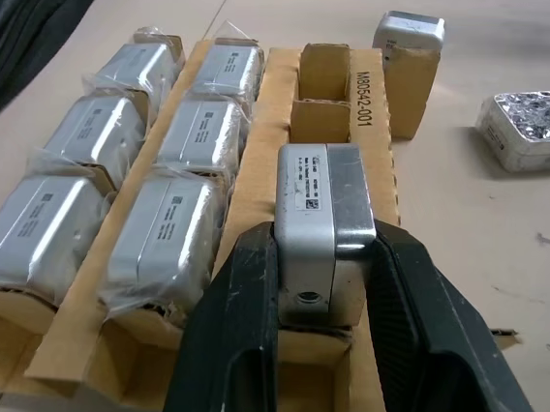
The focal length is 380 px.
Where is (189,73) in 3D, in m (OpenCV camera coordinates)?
(-0.042, -0.065, 0.185)

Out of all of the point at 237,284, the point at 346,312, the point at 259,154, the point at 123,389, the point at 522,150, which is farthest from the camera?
the point at 522,150

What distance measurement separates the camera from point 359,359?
0.327ft

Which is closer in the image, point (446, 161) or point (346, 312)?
point (346, 312)

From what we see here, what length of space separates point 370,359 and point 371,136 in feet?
0.31

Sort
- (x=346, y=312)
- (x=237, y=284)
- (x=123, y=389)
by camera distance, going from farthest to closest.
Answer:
(x=123, y=389), (x=346, y=312), (x=237, y=284)

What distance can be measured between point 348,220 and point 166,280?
0.05 metres

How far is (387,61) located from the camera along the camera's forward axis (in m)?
0.19

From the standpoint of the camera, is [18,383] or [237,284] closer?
[237,284]

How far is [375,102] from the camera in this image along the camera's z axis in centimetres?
17.5

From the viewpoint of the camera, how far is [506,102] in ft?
0.66

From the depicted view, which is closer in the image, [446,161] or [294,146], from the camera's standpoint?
[294,146]

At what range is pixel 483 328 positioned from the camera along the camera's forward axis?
6.3 cm

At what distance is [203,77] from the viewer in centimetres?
16.7

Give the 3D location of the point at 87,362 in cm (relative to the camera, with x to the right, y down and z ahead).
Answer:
(-5.1, 4.3, 10.4)

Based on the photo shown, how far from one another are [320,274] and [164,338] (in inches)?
2.35

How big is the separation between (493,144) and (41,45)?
295 millimetres

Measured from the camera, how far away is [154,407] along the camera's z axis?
0.12 m

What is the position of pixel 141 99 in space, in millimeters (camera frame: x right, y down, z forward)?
(-58, -47, 168)

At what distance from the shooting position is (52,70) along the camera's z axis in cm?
25.8

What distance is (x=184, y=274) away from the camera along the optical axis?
0.353ft

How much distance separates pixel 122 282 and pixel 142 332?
0.02 m

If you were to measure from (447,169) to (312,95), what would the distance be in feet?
0.27
